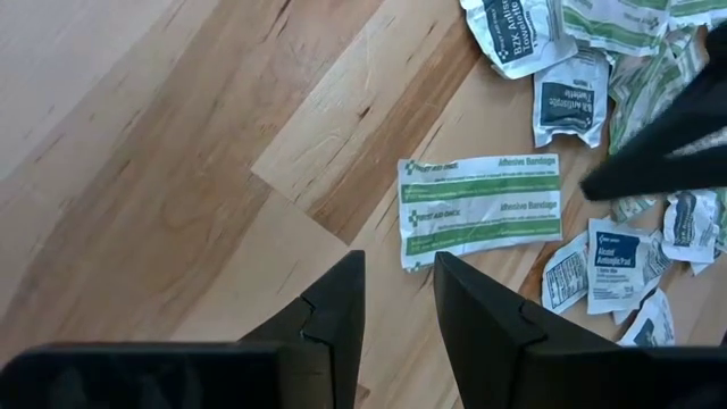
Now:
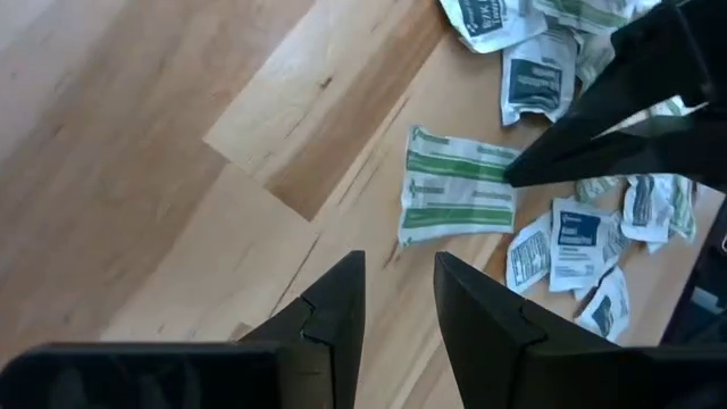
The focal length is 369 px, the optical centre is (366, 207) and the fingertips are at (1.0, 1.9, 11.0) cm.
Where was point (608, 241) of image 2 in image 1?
[648, 262]
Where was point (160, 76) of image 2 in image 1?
[214, 113]
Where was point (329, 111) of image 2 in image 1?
[367, 139]
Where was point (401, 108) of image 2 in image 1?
[435, 134]
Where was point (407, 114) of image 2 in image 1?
[440, 140]
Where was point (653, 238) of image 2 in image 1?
[697, 258]
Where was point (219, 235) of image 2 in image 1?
[265, 259]
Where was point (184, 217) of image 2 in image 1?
[233, 242]
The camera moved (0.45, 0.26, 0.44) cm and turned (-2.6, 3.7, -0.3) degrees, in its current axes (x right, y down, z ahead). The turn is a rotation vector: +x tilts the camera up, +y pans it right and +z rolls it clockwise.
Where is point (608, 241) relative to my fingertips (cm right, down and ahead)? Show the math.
Match in image 1: (648, 262)
Lens distortion: small
With the camera's turn undone = (648, 262) rotated by (2.6, -3.7, 0.3) degrees = (610, 244)
Parallax in y = 244 - 241 = 3 px, too small to triangulate
Depth by eye ≈ 23.3 cm
Right of the camera ≈ 15.5 cm
Down from the camera ≈ 2.2 cm
Offset = (right, down, depth) - fingertips = (15.5, 2.2, 23.3) - (1.0, 1.9, 11.0) = (14.5, 0.3, 12.3) cm
Would the fingertips close on that exact spot? no
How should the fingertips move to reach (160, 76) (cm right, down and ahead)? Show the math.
Match in image 1: (214, 113)
Lens distortion: small
With the camera's turn undone = (214, 113) rotated by (2.6, -3.7, 0.3) degrees = (184, 91)
Parallax in x = 184 - 160 = 24 px
Pixels from centre = 184 - 366 = -182 px
Depth = (focal length · move right - pixels from centre · move ahead) / parallax = (369 · 0.45 - (-182) · 0.44) / 24 = (166.05 - (-80.08)) / 24 = 246.13 / 24 = 10.3 cm
Right of the camera = (x - centre x) · depth / focal length = (160 - 366) · 10.3 / 369 = -5.8 cm
Down from the camera = (y - centre y) · depth / focal length = (76 - 207) · 10.3 / 369 = -3.7 cm
Offset = (right, down, depth) - fingertips = (-5.8, -3.7, 10.3) - (1.0, 1.9, 11.0) = (-6.8, -5.6, -0.7) cm
Would the fingertips close on that exact spot? no
